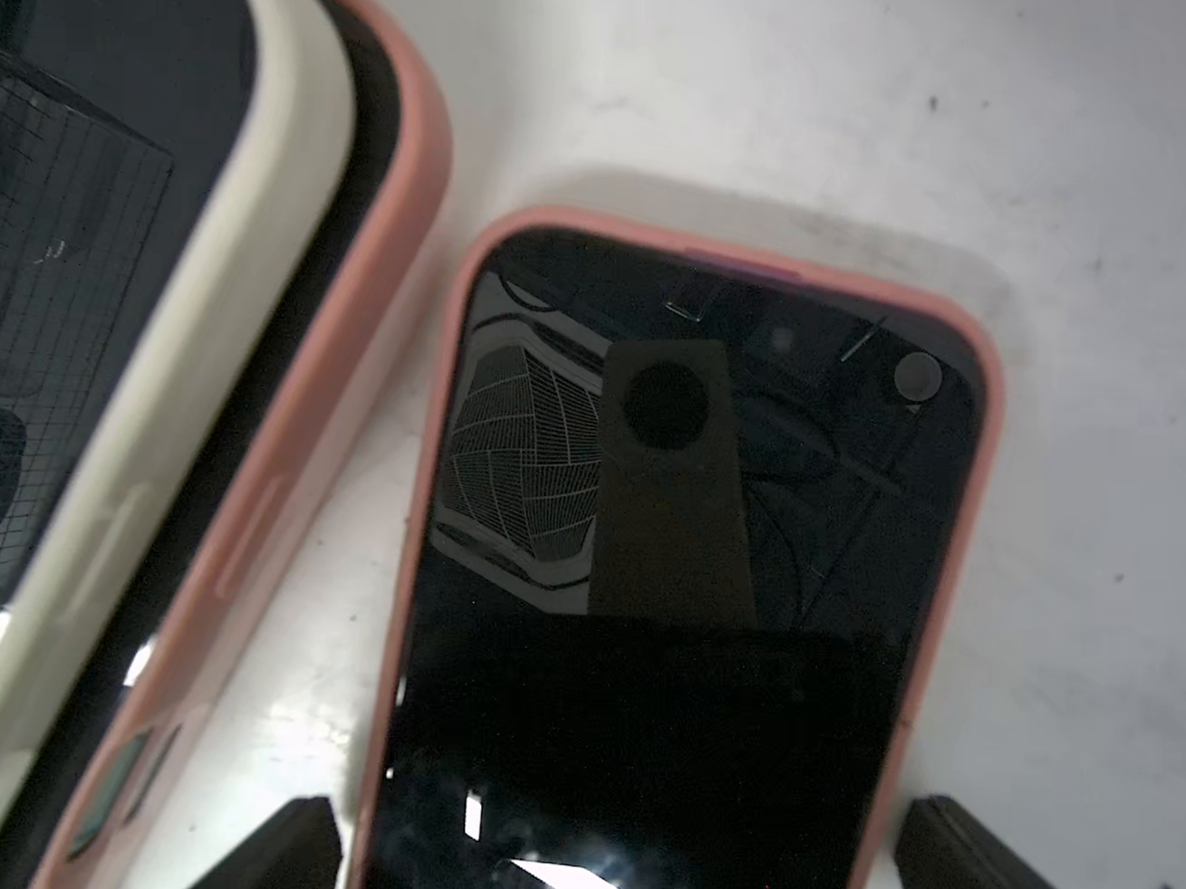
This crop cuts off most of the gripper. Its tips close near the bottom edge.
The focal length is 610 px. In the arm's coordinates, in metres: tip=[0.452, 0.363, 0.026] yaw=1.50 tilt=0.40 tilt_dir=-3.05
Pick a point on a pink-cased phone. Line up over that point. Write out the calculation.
Pink-cased phone: pixel (735, 260)
Spot straight below the gripper: (605, 842)
Offset right in the picture ~ 0.016 m
Offset up in the picture ~ 0.081 m
Picture right, in the arm's axes = (cos(yaw), sin(yaw)) = (cos(1.50), sin(1.50)) = (0.071, 0.997)
Picture up, in the arm's axes = (-sin(yaw), cos(yaw)) = (-0.997, 0.071)
Move = offset right * picture right + offset up * picture up = 0.016 * (0.071, 0.997) + 0.081 * (-0.997, 0.071) = (-0.080, 0.022) m
New position = tip + move = (0.452, 0.363) + (-0.080, 0.022) = (0.372, 0.385) m
Length of the move = sqrt((-0.080)**2 + 0.022**2) = 0.083 m
Lined up before moving (within 0.02 m)? 0.083 >= 0.02, so no
